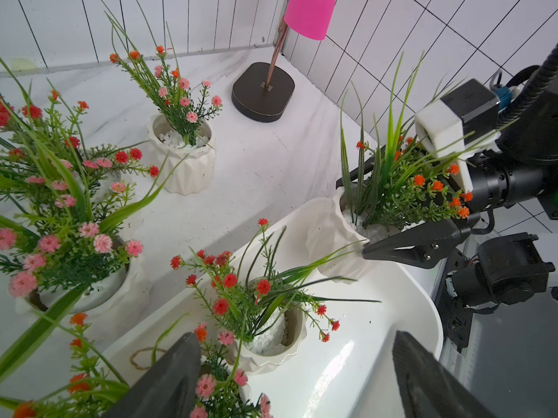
Compute the norm of the vector from the spot at (506, 63) to the spot at (161, 386). (Unit: centimeters)
70.9 centimeters
The spot at (476, 364) — depth in centimeters?
37.5 centimeters
Based on this photo, what's the distance between the spot at (353, 394) and the spot at (277, 305) in centimeters?
19.2 centimeters
Check which of the spot at (90, 233) and the spot at (353, 394) is farther from the camera.
the spot at (353, 394)
